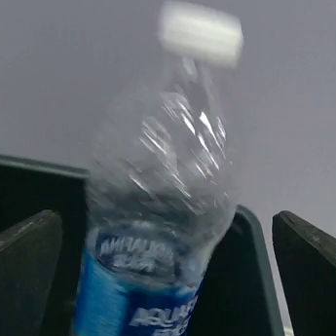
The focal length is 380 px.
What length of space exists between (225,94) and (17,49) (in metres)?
0.243

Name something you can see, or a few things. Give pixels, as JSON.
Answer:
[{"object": "blue-labelled clear plastic bottle", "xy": [151, 289]}]

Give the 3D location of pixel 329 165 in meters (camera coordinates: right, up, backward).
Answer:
(0.192, 0.002, -0.445)

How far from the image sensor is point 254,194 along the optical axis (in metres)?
0.499

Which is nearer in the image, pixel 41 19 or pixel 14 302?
pixel 14 302

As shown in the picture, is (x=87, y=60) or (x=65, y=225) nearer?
(x=65, y=225)

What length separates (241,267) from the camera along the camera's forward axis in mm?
321

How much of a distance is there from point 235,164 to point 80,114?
0.204 m

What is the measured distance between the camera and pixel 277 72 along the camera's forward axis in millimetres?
392

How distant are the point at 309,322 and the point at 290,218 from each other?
0.036 metres

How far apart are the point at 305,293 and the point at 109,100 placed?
15.12 inches

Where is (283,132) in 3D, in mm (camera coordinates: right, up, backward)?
(133, 40, -433)

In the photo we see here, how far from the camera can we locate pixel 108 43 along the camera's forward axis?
414mm

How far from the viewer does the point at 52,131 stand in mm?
510

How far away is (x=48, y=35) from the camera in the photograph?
42.4cm

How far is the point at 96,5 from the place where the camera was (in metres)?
0.391

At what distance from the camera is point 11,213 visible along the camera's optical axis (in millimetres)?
368

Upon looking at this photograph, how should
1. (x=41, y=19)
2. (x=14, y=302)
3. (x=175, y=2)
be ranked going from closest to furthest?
(x=14, y=302) → (x=175, y=2) → (x=41, y=19)
